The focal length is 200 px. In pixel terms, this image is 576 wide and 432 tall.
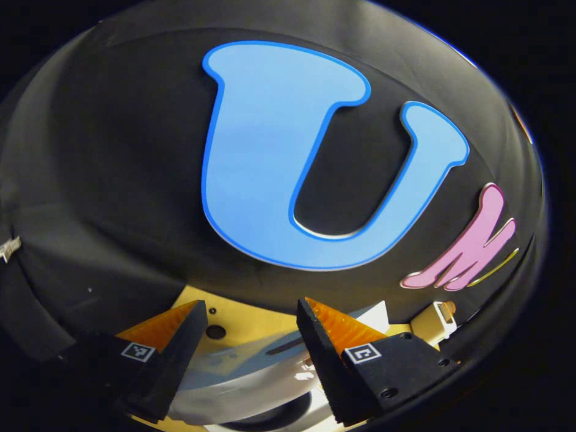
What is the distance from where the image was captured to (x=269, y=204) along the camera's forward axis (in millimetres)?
230

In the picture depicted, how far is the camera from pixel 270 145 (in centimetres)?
18.8

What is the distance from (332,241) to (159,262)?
0.345 meters

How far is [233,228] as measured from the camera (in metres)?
0.251

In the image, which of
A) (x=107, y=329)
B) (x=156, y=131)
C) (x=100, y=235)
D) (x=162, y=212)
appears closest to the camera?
(x=156, y=131)

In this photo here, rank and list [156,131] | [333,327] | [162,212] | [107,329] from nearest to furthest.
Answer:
[333,327], [156,131], [162,212], [107,329]

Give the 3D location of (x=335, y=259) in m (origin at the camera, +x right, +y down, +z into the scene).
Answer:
(0.072, 0.072, 0.279)

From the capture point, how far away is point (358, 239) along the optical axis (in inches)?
10.17

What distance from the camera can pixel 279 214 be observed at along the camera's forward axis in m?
0.238

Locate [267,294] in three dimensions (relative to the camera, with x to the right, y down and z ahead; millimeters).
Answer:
(-40, 196, 397)

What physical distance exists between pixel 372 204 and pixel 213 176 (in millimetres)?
195

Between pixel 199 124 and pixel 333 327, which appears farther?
pixel 199 124

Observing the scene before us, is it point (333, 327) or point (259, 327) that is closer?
point (333, 327)

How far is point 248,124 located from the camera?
17.5 cm

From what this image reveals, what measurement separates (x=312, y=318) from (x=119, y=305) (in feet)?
2.166

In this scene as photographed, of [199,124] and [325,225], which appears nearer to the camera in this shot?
[199,124]

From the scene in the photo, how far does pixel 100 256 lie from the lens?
0.302 m

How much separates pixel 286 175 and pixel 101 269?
52.7cm

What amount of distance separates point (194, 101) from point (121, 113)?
11.4cm

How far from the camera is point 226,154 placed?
19.3 cm

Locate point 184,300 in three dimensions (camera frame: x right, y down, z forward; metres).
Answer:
(-0.295, 0.288, 0.469)

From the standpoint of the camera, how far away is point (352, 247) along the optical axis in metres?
0.266

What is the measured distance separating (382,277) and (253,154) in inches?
12.81
